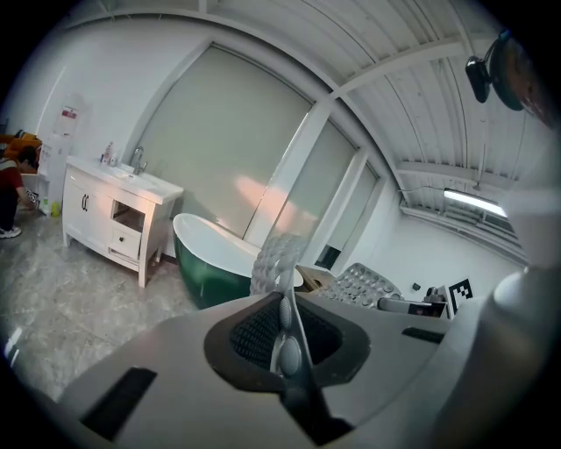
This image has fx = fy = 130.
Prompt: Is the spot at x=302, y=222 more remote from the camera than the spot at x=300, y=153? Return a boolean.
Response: True

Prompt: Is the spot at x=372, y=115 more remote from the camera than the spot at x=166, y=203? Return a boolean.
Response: True

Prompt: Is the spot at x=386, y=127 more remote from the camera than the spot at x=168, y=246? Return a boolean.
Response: True

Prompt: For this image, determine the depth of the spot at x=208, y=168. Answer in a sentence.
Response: I'd say 4.1 ft.

